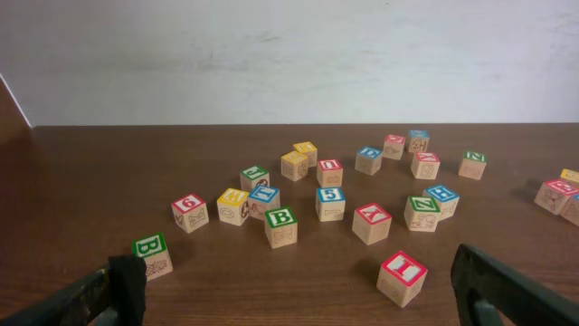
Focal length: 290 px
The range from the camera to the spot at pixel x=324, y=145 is 54.1 cm.
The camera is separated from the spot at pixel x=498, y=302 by 6.8 cm.
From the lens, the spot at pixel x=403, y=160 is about 48.9 cm away.
